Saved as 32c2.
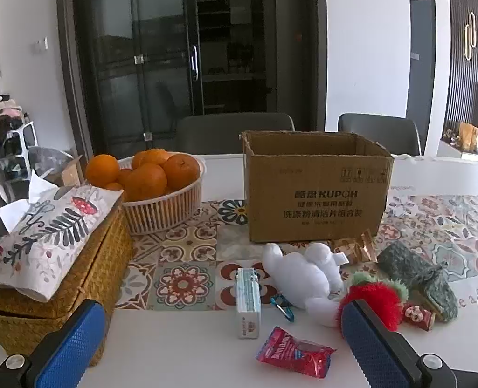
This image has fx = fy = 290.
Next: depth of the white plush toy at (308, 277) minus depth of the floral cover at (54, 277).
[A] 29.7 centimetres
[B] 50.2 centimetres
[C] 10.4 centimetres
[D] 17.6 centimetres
[C]
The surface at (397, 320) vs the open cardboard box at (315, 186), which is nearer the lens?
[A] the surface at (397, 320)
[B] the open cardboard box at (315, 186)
[A]
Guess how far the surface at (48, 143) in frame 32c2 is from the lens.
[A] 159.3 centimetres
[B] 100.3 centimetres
[A]
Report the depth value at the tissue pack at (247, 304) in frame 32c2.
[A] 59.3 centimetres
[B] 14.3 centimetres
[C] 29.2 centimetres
[C]
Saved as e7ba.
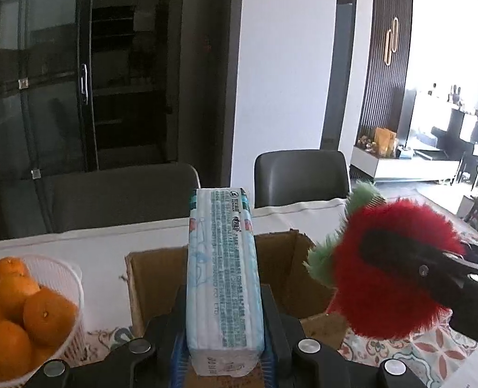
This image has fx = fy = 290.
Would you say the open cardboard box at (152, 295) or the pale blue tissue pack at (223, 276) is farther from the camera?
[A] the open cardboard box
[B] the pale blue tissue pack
[A]
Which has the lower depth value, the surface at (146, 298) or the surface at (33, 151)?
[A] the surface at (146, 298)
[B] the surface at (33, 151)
[A]
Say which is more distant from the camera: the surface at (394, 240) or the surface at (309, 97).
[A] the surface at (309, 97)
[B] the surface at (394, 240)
[A]
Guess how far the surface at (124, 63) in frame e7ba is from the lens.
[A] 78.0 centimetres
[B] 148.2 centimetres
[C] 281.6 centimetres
[C]
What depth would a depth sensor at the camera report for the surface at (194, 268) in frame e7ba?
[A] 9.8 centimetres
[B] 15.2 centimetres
[A]
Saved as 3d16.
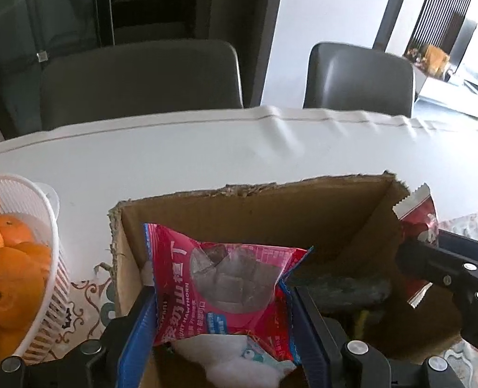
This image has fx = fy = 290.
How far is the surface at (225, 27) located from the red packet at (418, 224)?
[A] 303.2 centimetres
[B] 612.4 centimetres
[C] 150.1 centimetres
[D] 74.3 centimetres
[C]
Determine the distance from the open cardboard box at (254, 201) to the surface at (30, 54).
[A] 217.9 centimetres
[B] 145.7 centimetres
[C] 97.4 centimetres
[B]
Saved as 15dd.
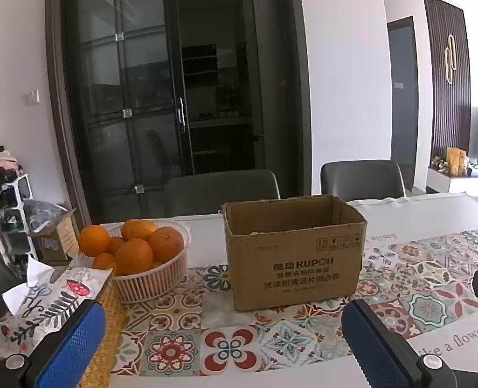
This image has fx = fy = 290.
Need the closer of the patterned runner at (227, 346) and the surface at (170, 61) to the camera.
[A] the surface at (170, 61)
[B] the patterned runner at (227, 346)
[B]
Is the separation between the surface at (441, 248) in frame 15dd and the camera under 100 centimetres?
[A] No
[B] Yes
[B]
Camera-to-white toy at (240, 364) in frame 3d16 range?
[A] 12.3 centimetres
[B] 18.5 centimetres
[B]
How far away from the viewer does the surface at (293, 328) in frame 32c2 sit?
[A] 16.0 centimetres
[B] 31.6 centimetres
[B]
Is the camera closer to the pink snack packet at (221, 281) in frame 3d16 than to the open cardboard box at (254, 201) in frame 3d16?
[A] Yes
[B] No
[A]
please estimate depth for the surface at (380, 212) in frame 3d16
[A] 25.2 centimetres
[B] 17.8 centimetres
[A]
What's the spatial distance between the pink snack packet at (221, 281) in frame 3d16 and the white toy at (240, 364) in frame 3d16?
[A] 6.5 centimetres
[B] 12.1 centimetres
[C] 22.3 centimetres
[B]
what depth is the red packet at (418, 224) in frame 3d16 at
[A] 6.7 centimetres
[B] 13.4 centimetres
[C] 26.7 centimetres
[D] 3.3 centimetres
[B]
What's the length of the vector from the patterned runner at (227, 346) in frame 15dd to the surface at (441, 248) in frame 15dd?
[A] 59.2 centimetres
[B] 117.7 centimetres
[A]
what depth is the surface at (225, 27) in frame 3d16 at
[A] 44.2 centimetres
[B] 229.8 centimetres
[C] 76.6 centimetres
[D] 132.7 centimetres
[D]
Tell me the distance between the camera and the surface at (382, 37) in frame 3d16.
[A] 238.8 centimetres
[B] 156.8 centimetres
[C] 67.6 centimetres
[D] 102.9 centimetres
[A]
